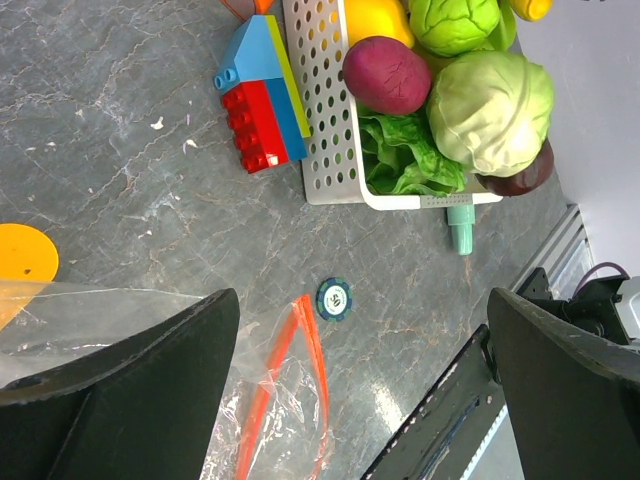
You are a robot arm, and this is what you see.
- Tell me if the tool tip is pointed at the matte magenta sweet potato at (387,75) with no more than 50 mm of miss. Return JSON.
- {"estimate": true}
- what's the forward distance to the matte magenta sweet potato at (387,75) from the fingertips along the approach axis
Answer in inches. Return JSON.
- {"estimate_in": 7.0}
